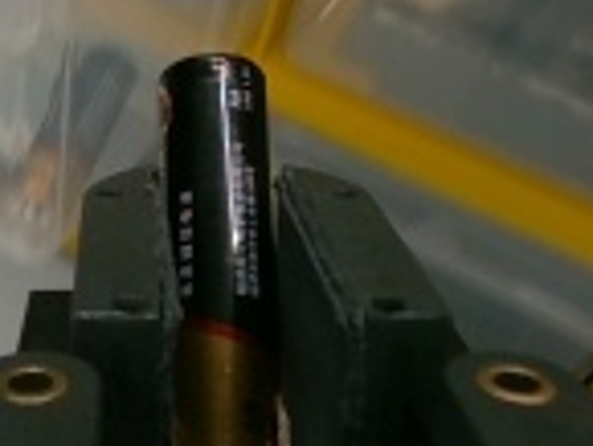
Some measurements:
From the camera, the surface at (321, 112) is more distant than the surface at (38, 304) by 0.142 meters.
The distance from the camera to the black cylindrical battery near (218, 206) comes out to 0.097 meters.
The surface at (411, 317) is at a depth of 0.077 meters.
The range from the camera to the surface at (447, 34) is 0.211 meters.
